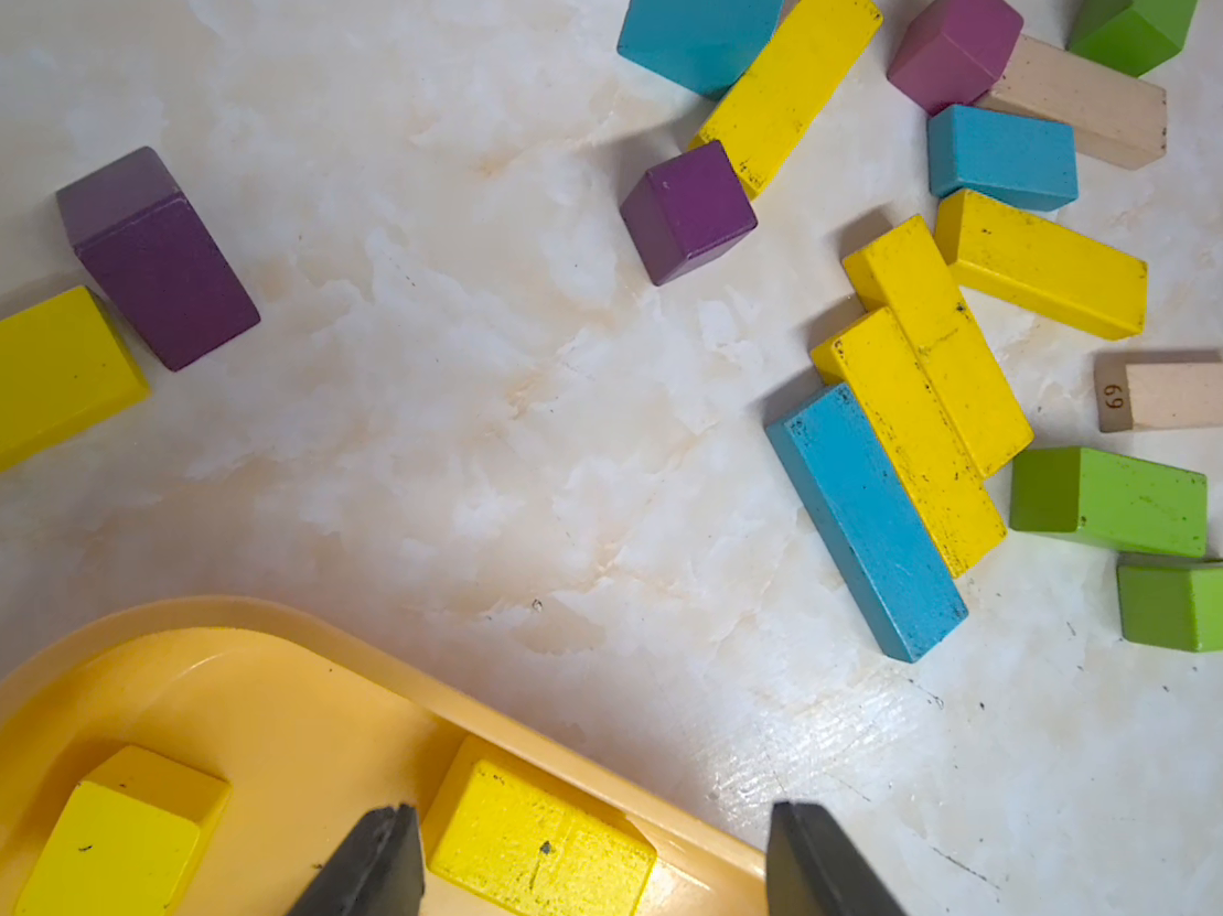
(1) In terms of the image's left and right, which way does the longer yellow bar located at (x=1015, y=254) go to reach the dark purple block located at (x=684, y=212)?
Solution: Left
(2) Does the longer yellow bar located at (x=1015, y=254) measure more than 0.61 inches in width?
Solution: Yes
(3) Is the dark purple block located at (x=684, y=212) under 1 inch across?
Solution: No
